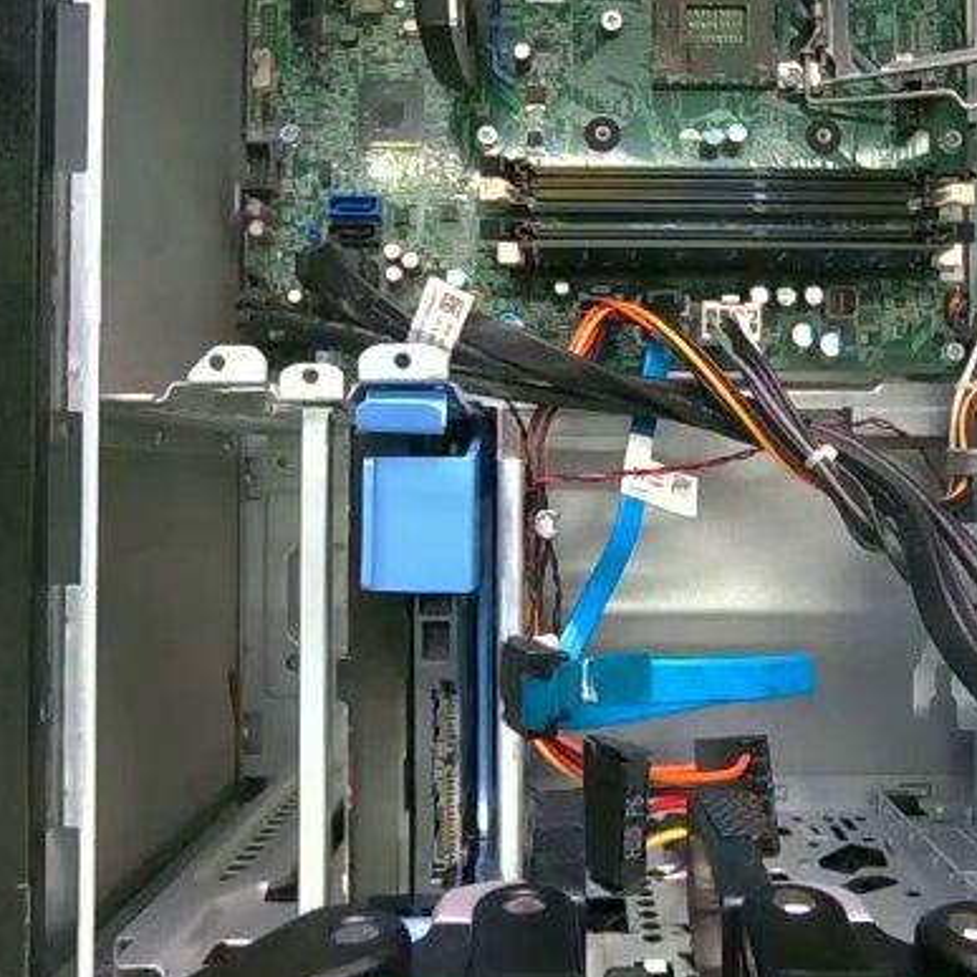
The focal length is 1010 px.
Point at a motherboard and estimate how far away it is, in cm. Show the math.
Pixel: (564, 74)
Opposite edges: (249, 85), (965, 110)
Span in pixels = √((965 − 249)² + (110 − 85)²) = 716 px
Real span ≈ 24.0 cm
Distance = focal length × real span / span in pixels = 1010 × 24.0 / 716 = 33.9 cm
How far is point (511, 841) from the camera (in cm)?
20.2
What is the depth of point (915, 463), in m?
0.34
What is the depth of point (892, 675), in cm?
35.1
